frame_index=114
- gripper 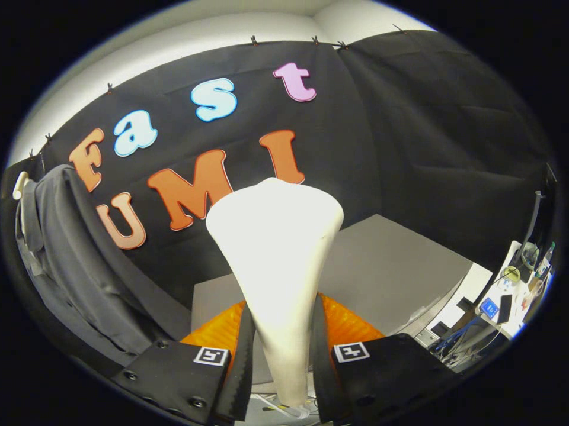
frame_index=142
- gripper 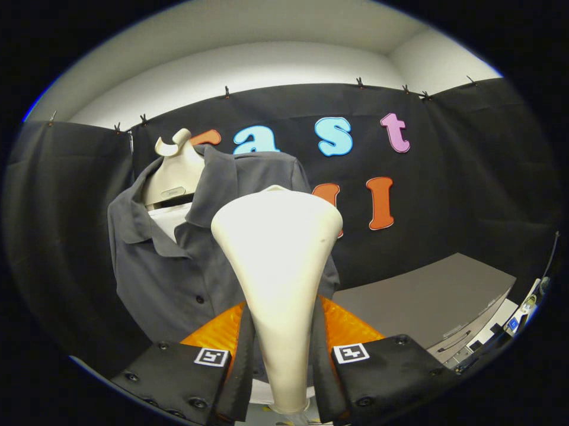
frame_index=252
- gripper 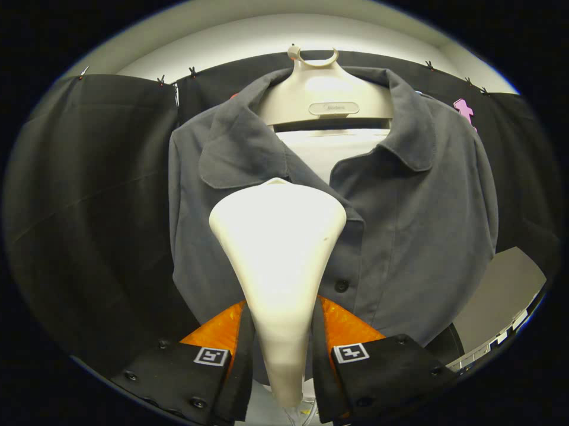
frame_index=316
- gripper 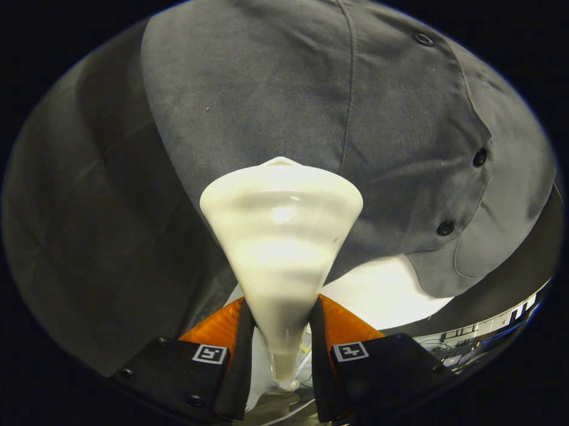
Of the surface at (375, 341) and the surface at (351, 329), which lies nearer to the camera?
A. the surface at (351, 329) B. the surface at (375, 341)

B

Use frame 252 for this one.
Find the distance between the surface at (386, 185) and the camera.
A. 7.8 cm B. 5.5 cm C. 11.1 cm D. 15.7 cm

D

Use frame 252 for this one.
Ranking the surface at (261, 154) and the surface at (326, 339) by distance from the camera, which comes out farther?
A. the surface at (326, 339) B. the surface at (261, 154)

B

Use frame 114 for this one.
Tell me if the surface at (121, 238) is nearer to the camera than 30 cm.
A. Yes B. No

B

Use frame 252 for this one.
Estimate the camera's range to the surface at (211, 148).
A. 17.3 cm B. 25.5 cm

A

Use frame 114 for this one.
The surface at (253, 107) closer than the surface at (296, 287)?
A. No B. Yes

A

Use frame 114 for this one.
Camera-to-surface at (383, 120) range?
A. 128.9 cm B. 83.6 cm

B

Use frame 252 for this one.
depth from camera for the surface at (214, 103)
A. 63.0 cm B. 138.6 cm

A

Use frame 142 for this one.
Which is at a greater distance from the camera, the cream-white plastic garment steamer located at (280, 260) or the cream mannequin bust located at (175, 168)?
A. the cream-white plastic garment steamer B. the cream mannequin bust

B

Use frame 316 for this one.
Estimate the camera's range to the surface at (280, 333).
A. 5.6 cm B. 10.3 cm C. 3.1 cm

B

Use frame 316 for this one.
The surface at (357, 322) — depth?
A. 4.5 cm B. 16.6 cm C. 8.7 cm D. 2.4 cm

C

